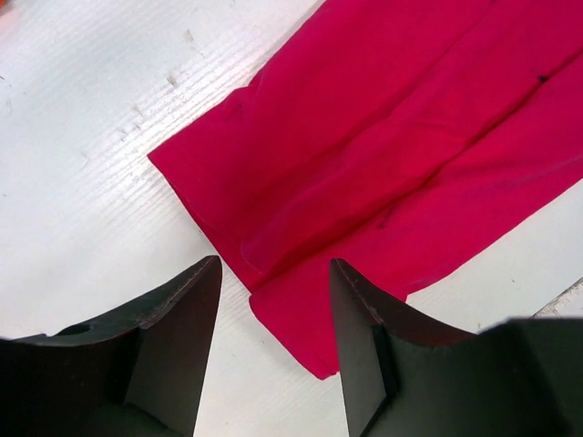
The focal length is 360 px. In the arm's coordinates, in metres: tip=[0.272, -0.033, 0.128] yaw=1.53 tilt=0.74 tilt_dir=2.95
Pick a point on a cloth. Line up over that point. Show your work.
Cloth: pixel (407, 127)
Where the gripper would land: (260, 225)
Offset right in the image ~ 0.102 m
Offset up in the image ~ 0.068 m
Image right, in the arm's axes = (cos(yaw), sin(yaw)) = (cos(1.53), sin(1.53)) = (0.041, 0.999)
Image up, in the arm's axes = (-sin(yaw), cos(yaw)) = (-0.999, 0.041)
Move = offset right * image right + offset up * image up = 0.102 * (0.041, 0.999) + 0.068 * (-0.999, 0.041) = (-0.064, 0.105) m
Goal = tip + move = (0.272, -0.033) + (-0.064, 0.105) = (0.208, 0.072) m
Distance to move = sqrt((-0.064)**2 + 0.105**2) = 0.123 m
Lined up before moving (within 0.02 m)? 0.123 >= 0.02, so no
